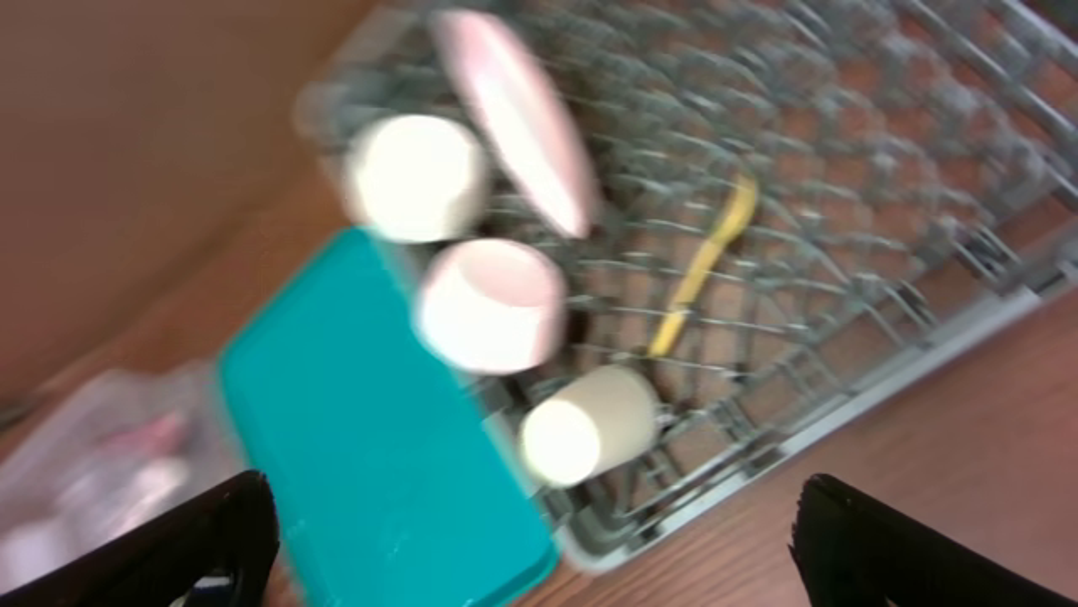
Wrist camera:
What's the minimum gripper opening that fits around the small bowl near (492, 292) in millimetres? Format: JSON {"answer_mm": 115}
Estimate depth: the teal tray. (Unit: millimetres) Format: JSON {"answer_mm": 554}
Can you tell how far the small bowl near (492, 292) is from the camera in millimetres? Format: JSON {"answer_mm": 411}
